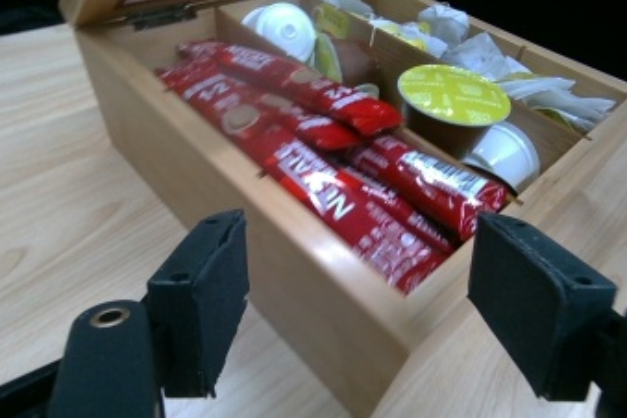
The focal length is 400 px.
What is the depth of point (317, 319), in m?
0.145
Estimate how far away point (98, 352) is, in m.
0.049
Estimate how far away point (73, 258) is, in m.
0.201
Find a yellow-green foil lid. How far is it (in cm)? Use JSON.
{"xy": [446, 91], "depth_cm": 18.6}
